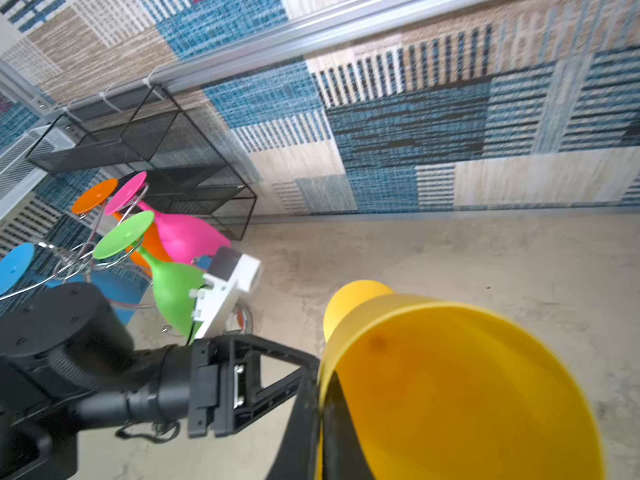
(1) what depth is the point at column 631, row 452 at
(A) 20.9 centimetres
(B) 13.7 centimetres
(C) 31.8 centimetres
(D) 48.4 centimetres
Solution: (C)
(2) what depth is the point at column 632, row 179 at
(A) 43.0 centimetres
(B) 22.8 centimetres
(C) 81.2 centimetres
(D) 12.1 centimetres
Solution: (A)
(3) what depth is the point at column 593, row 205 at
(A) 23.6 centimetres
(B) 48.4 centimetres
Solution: (B)
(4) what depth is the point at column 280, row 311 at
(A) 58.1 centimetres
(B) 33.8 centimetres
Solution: (A)
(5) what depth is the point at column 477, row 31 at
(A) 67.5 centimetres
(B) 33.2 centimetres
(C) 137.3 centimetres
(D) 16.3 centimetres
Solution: (B)
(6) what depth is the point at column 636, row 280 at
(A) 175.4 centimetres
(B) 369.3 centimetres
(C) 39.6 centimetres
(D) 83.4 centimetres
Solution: (C)
